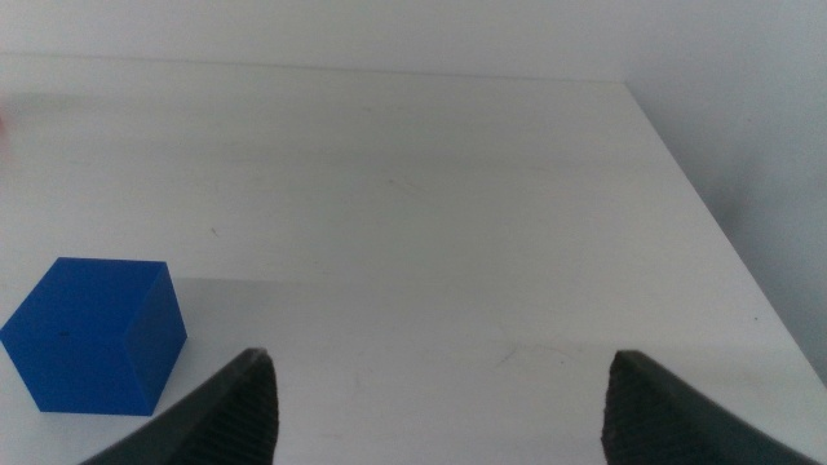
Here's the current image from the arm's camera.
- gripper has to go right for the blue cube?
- No.
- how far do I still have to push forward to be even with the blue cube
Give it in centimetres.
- Approx. 10.9 centimetres.
